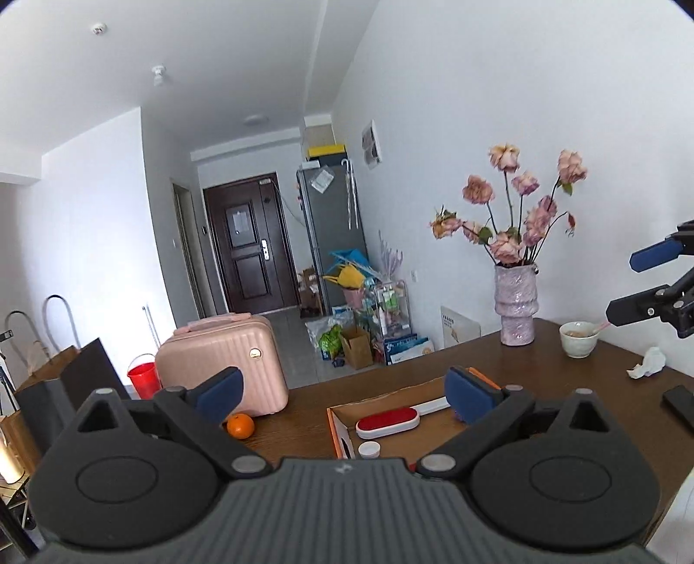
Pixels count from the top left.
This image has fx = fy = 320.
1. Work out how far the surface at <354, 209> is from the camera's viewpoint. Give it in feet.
10.7 ft
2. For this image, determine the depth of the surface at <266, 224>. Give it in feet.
15.7 ft
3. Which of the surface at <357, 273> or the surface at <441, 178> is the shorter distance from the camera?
the surface at <441, 178>
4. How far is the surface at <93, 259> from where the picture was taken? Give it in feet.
7.8 ft
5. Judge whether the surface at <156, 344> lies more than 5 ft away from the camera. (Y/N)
Y
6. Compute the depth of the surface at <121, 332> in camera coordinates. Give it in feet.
8.3 ft
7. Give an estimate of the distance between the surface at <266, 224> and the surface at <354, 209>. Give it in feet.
6.6 ft
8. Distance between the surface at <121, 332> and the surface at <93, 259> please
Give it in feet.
2.5 ft
